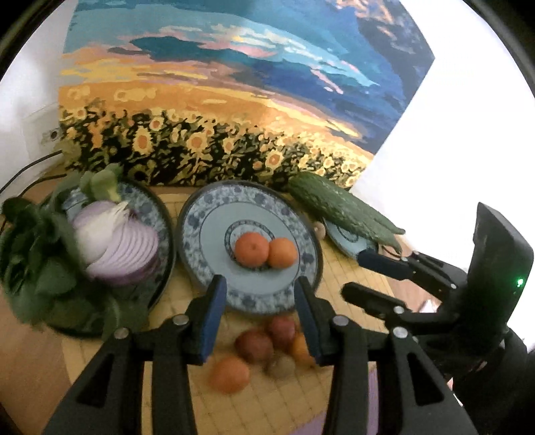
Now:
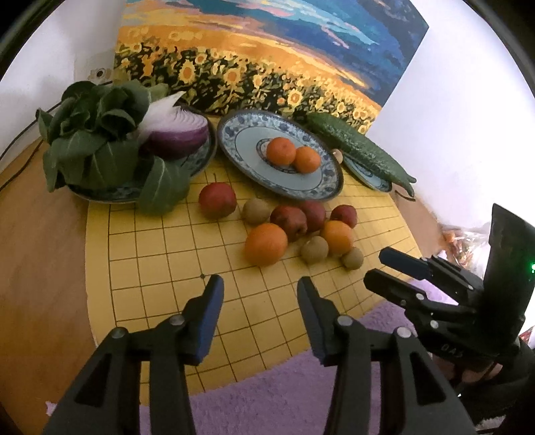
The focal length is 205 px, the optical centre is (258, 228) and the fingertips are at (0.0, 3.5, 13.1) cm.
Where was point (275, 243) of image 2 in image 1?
[237, 379]
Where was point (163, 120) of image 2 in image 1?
[105, 253]
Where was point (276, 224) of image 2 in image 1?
[239, 355]
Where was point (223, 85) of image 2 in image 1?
[187, 153]
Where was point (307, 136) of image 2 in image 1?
[286, 207]
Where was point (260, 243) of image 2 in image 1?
[223, 379]
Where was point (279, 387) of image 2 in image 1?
out of view
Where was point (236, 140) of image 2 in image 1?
[201, 233]
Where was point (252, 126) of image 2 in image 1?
[221, 204]
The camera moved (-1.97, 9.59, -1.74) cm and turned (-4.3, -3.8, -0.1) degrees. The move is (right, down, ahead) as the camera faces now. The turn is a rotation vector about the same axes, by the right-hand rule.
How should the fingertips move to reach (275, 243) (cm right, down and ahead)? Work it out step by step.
Same point in image 1: (237, 379)
Lens distortion: too large to triangulate
Depth by eye ≈ 15.1 cm
Right of the camera = (x - centre x) * depth / focal length = (275 - 258) * 15.1 / 205 = 1.3 cm
Down from the camera = (y - centre y) * depth / focal length = (243 - 228) * 15.1 / 205 = 1.1 cm
From the fingertips = (right, down, depth) - fingertips = (1.3, 1.1, 15.1) - (0.0, 3.5, 13.1) = (1.3, -2.4, 2.0) cm
Between the fingers? no
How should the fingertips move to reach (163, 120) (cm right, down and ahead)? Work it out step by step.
Same point in image 1: (105, 253)
Lens distortion: too large to triangulate
Depth by eye ≈ 13.9 cm
Right of the camera ≈ -7.9 cm
Down from the camera ≈ -8.9 cm
From the fingertips = (right, down, depth) - fingertips = (-7.9, -8.9, 13.9) - (0.0, 3.5, 13.1) = (-7.9, -12.4, 0.8) cm
Between the fingers? no
